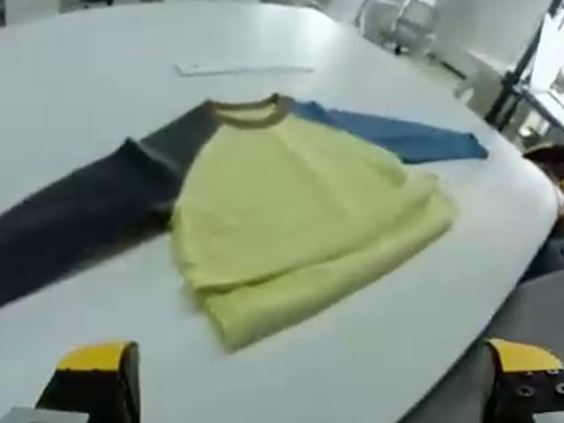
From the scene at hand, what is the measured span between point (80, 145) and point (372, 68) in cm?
71.8

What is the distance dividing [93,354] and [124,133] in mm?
355

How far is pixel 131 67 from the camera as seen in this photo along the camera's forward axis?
1.674ft

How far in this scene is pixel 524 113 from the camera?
2095 millimetres

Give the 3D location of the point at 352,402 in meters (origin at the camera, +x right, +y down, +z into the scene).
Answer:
(0.052, 0.150, 0.221)

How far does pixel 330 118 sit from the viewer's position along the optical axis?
51.1 cm

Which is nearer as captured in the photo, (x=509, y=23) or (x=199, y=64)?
(x=199, y=64)

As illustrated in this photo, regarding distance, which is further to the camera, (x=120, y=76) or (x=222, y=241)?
(x=120, y=76)

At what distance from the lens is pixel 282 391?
21.9 centimetres

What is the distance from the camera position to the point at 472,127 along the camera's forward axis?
2.277 ft

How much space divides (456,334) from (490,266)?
0.137 m

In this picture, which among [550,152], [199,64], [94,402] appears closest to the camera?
[94,402]

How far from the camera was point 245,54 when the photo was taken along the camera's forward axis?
640 millimetres

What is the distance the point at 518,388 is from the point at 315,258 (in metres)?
0.245

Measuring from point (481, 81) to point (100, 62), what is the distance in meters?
2.340

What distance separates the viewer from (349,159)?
0.442 m

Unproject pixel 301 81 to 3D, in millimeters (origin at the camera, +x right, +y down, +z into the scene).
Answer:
(35, -254, 604)

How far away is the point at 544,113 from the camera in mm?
668

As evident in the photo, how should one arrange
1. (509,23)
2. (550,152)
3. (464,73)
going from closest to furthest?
(550,152)
(509,23)
(464,73)

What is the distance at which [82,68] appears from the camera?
476 millimetres

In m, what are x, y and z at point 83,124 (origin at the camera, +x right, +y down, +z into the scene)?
(-0.270, -0.115, 0.373)

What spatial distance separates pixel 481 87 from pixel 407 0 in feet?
6.866

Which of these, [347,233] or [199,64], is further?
[199,64]
